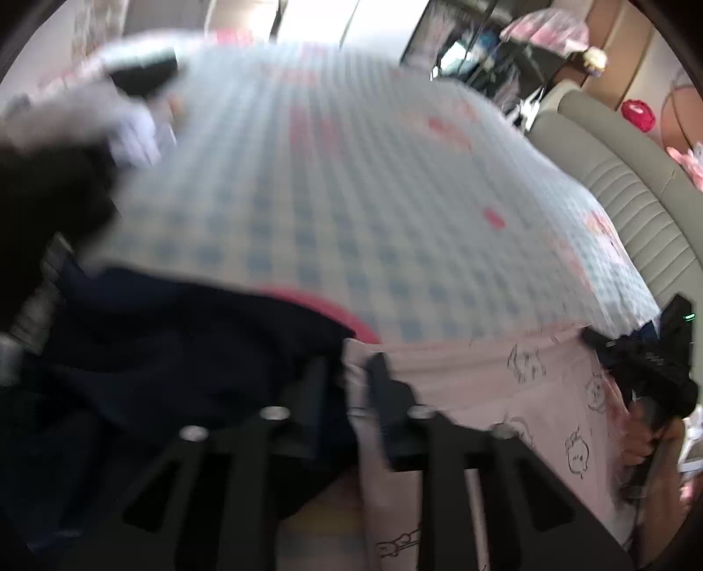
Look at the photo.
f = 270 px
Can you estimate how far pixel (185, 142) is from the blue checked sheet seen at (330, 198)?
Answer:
16.3 cm
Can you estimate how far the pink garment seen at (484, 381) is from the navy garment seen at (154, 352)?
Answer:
17.1 cm
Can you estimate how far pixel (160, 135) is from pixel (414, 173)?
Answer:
28.5 cm
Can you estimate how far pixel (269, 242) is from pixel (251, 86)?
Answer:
37.3 cm
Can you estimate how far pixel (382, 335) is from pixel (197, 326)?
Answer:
9.6 cm
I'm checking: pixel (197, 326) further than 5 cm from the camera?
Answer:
yep
